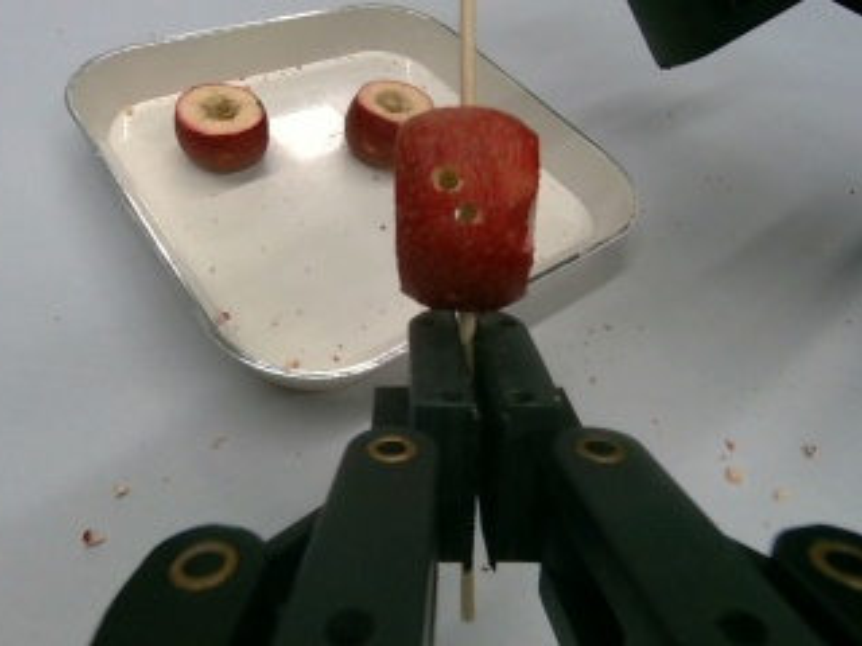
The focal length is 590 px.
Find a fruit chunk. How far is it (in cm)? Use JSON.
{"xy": [467, 181], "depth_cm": 7.4}
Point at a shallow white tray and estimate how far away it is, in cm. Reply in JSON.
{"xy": [273, 235], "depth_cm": 18.0}
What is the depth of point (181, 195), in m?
0.184
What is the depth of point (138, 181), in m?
0.185
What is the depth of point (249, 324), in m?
0.160
